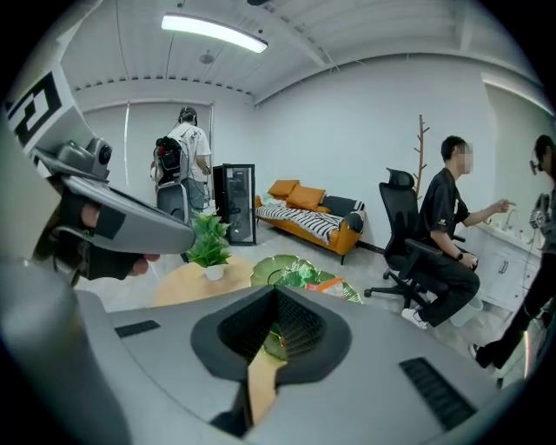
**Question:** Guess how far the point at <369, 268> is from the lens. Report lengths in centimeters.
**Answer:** 125.6

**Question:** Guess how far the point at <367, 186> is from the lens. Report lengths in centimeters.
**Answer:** 148.3

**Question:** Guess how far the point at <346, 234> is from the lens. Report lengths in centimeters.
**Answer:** 120.9

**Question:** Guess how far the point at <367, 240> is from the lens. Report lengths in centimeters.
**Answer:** 161.9

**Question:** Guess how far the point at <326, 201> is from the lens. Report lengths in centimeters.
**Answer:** 190.0

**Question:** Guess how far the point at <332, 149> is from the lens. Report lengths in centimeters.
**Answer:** 170.5

